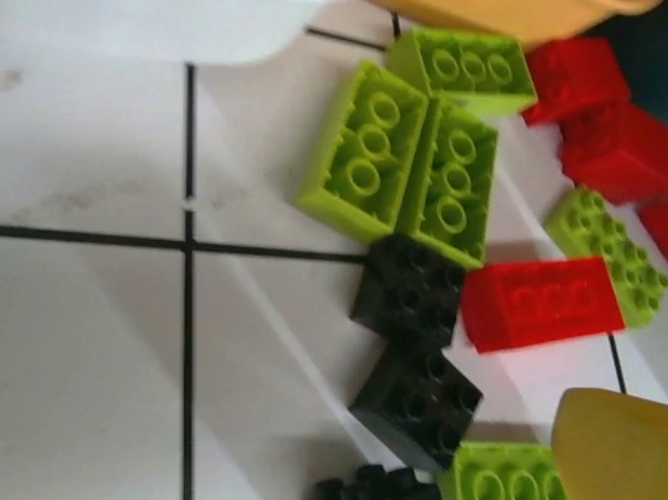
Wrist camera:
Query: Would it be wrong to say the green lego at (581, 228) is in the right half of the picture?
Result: no
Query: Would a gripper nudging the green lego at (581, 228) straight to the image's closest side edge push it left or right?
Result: right
